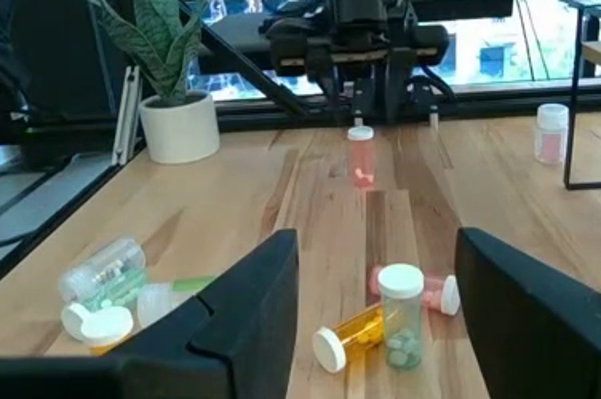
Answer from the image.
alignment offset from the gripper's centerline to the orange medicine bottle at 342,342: Left by 0.8 cm / down by 16.3 cm.
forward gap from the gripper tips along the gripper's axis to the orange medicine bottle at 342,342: 16.6 cm.
